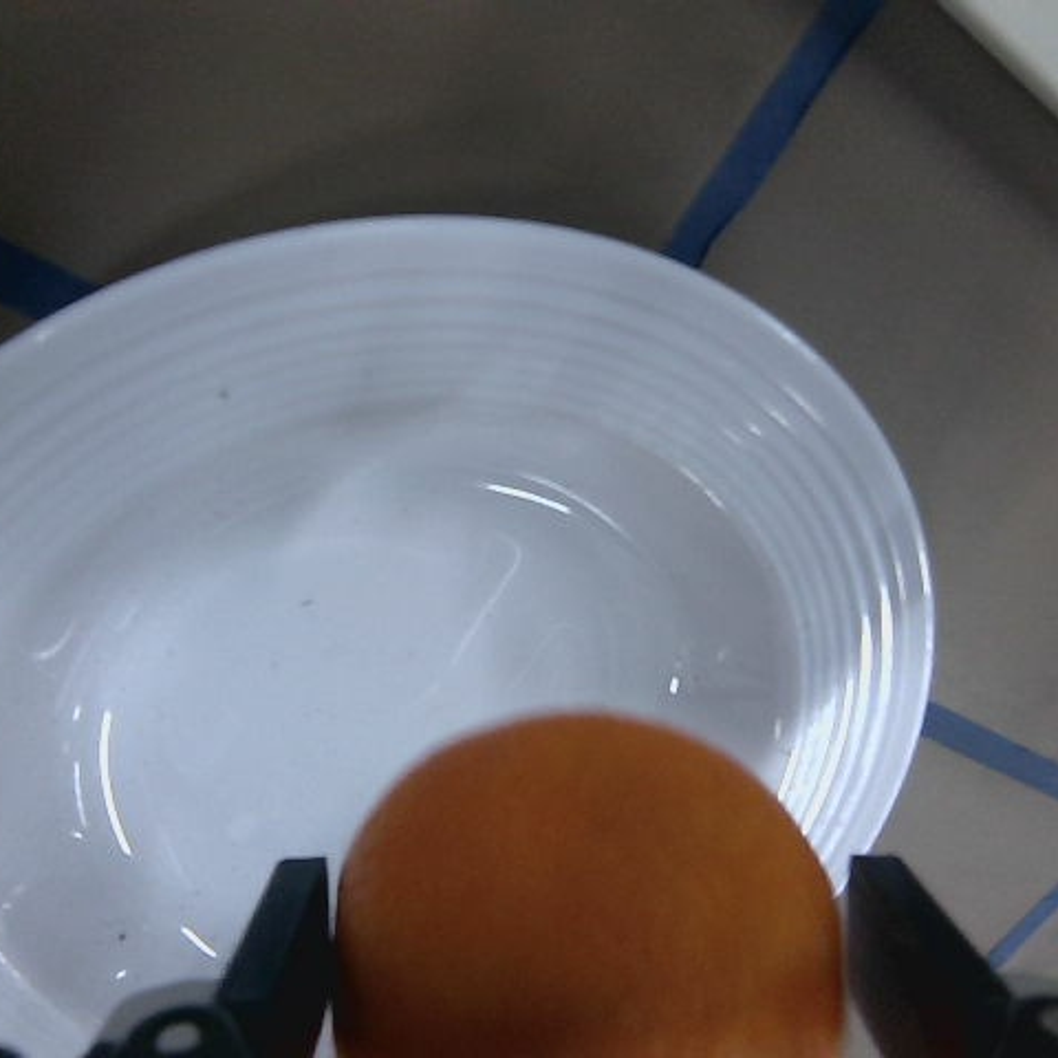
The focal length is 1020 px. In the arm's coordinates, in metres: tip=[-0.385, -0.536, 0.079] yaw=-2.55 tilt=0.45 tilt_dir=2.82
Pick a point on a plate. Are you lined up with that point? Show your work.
Plate: at (322, 501)
Spot straight below the gripper: (459, 647)
Gap right in the image ≈ -0.027 m
Gap up in the image ≈ 0.042 m
Image right, in the arm's axes = (cos(yaw), sin(yaw)) = (cos(-2.55), sin(-2.55)) = (-0.830, -0.558)
Image up, in the arm's axes = (-sin(yaw), cos(yaw)) = (0.558, -0.830)
Move = gap right * image right + gap up * image up = -0.027 * (-0.830, -0.558) + 0.042 * (0.558, -0.830) = (0.046, -0.020) m
Target = tip + move = (-0.385, -0.536) + (0.046, -0.020) = (-0.339, -0.556) m
Distance to move = sqrt(0.046^2 + (-0.020)^2) = 0.050 m
Lined up (within 0.02 m)? 0.050 >= 0.02, so no
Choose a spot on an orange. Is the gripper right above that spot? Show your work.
Orange: at (576, 887)
Spot straight below the gripper: (459, 647)
Gap right in the image ≈ -0.005 m (measured parallel to the ground, though from here the point appears right of the landing spot)
Gap up in the image ≈ 0.013 m (measured parallel to the ground, though from here the point appears below the landing spot)
Image right, in the arm's axes = (cos(yaw), sin(yaw)) = (cos(-2.55), sin(-2.55)) = (-0.830, -0.558)
Image up, in the arm's axes = (-sin(yaw), cos(yaw)) = (0.558, -0.830)
Move = gap right * image right + gap up * image up = -0.005 * (-0.830, -0.558) + 0.013 * (0.558, -0.830) = (0.011, -0.008) m
Target = tip + move = (-0.385, -0.536) + (0.011, -0.008) = (-0.374, -0.544) m
Distance to move = sqrt(0.011^2 + (-0.008)^2) = 0.014 m
Lined up (within 0.02 m)? 0.014 < 0.02, so yes
